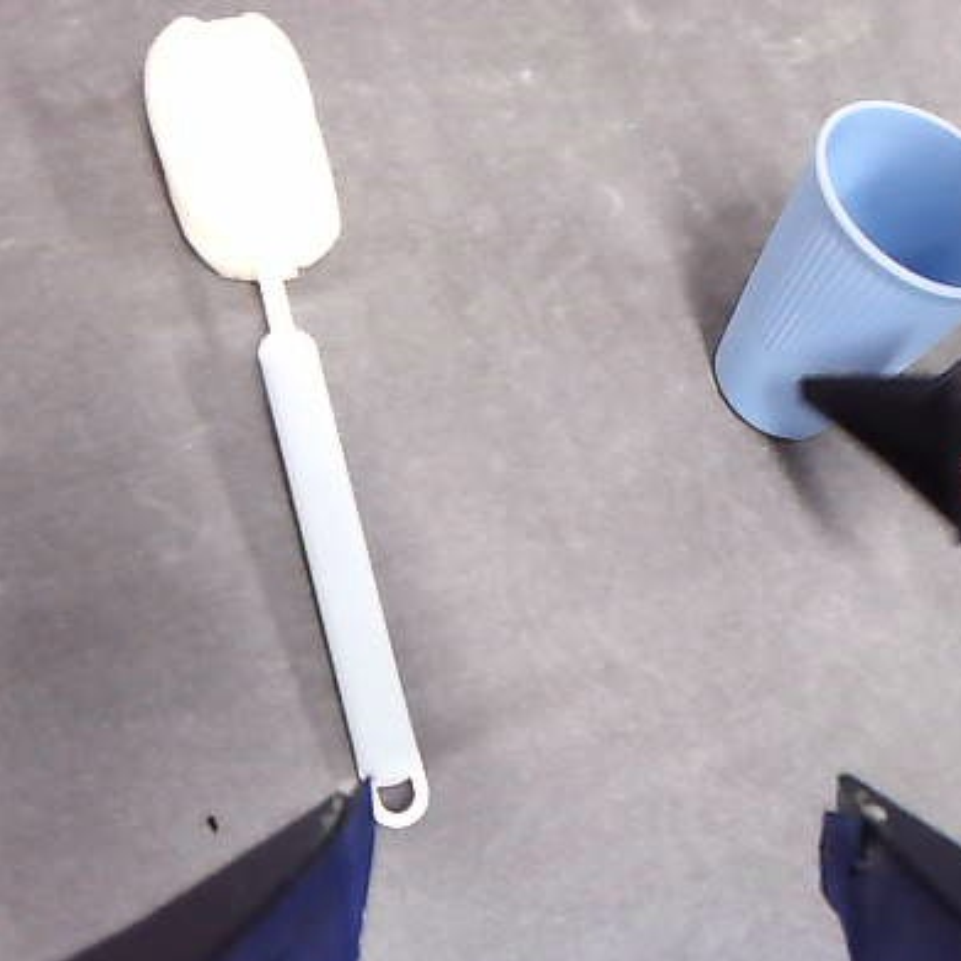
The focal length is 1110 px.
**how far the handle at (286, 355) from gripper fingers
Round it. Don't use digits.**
Twenty-eight centimetres.

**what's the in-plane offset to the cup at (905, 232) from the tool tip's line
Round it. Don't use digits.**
Eleven centimetres right; five centimetres up.

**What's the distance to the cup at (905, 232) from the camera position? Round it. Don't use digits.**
Forty-one centimetres.

